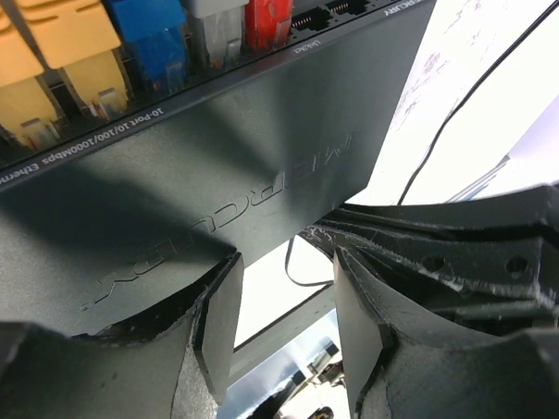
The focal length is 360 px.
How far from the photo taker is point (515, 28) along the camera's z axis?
0.775ft

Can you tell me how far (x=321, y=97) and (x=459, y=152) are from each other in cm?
32.3

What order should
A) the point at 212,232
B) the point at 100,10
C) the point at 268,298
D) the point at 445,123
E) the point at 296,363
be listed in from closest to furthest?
the point at 100,10
the point at 212,232
the point at 445,123
the point at 268,298
the point at 296,363

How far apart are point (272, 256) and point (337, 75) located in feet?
0.53

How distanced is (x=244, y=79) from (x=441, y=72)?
0.561ft

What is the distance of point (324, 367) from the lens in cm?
96.3

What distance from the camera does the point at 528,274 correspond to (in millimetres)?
128

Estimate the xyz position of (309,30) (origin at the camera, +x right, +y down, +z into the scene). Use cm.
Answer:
(0.8, -4.8, 9.6)

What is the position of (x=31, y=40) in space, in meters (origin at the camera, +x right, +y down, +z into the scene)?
(-0.043, -0.029, 0.063)

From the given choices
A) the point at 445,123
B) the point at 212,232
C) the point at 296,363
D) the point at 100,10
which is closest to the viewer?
the point at 100,10

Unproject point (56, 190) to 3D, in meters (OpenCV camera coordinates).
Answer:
(-0.045, -0.004, 0.074)

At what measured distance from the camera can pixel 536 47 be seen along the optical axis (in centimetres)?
29.3

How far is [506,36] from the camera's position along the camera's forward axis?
0.774ft

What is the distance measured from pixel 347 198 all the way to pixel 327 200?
0.75 inches

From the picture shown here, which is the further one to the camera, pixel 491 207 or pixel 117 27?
pixel 491 207

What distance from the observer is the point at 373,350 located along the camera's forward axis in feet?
0.25

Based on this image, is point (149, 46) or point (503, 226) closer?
point (149, 46)

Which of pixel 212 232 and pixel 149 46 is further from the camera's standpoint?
pixel 212 232

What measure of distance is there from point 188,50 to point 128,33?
1.6 centimetres

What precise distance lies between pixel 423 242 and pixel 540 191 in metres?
0.05

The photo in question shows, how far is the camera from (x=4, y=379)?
0.03 meters

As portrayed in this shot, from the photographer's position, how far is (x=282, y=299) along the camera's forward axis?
13.58 inches

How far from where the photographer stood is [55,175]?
0.07 m
